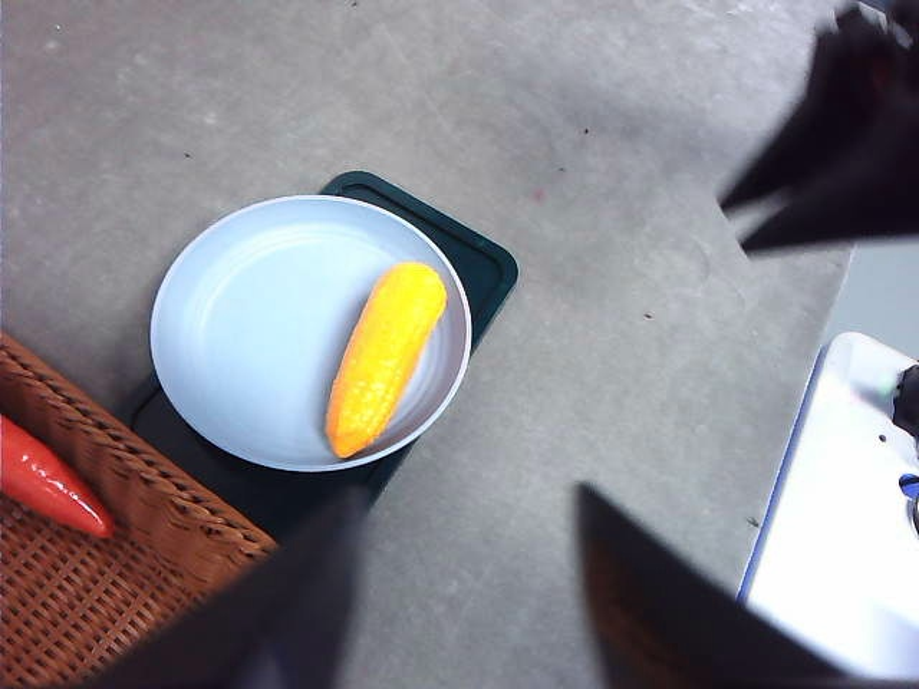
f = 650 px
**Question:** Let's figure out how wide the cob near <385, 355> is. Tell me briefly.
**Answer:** Probably around 4.8 centimeters.

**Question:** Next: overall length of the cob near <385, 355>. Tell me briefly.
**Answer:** Looks like 14.5 centimeters.

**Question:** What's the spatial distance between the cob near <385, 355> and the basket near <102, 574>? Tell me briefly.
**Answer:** Around 20.1 centimeters.

